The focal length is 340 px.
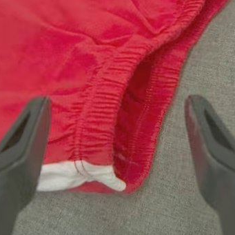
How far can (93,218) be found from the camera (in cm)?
18.2

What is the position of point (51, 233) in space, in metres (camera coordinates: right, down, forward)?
(-0.034, 0.059, 0.184)

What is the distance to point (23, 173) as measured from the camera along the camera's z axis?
8.6 centimetres

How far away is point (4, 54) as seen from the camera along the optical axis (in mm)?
231

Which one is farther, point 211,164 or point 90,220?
point 90,220

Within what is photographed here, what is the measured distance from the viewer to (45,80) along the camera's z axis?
21.5 cm

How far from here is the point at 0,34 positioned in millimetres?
236

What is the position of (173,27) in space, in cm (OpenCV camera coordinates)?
(3.3, -5.4, 19.8)

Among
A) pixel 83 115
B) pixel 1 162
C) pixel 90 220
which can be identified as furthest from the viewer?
pixel 90 220

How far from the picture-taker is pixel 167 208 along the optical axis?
17.8 centimetres

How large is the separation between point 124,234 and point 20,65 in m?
0.12

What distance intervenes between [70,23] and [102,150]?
4.24 inches

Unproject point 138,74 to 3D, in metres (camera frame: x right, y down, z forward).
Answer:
(0.012, -0.026, 0.204)

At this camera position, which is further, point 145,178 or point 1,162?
point 145,178

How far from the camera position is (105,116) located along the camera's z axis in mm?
153

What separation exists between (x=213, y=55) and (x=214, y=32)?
0.066 ft

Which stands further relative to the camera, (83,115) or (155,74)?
(155,74)

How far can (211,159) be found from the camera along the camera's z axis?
8.5cm

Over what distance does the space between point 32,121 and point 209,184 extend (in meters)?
0.05

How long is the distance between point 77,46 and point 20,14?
6.1 centimetres

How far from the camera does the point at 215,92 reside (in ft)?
0.66

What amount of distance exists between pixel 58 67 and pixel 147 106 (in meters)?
0.06

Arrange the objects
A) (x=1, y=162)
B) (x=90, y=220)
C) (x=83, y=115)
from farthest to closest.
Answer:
(x=90, y=220) > (x=83, y=115) > (x=1, y=162)
